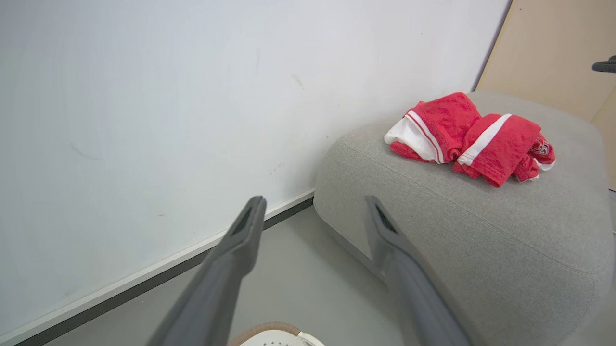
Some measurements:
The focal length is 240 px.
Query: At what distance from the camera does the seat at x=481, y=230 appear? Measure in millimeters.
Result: Roughly 372 mm.
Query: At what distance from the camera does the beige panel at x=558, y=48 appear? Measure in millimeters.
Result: Roughly 1007 mm.
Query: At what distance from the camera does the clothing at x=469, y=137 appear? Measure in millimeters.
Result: Roughly 408 mm.
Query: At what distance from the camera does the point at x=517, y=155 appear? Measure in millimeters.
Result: Roughly 380 mm.
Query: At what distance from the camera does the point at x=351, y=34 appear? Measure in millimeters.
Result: Roughly 590 mm.
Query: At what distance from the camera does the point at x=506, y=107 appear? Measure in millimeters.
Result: Roughly 782 mm.
